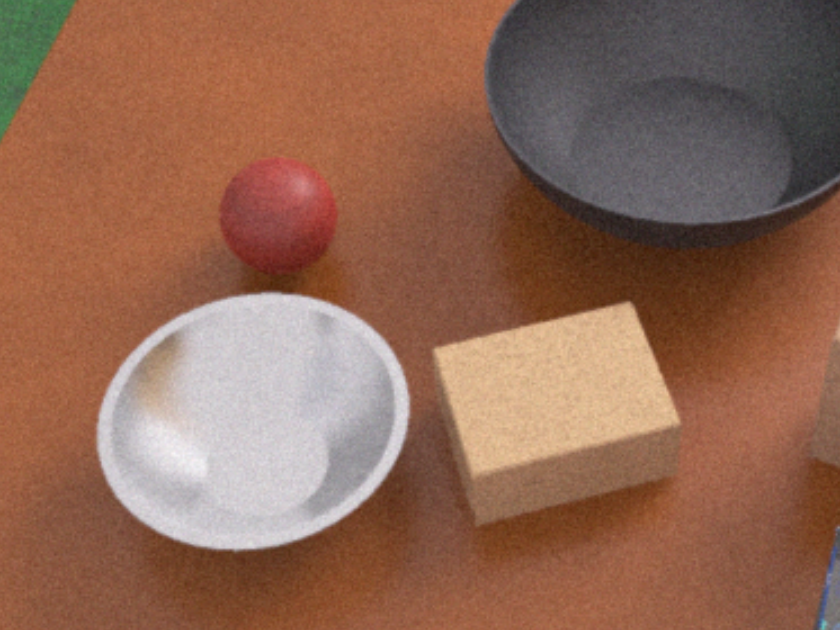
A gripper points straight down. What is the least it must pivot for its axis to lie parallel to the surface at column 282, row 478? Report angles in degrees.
90 degrees
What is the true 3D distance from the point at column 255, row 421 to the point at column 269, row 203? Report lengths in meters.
0.072 metres
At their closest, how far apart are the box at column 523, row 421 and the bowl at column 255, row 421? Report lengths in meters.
0.011 metres
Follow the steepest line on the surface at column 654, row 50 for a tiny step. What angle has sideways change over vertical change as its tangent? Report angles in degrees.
46 degrees
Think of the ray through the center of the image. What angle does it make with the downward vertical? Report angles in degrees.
38 degrees
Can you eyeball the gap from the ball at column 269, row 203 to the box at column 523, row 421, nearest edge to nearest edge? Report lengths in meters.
0.064 metres
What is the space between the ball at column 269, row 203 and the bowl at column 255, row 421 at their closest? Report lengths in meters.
0.023 metres
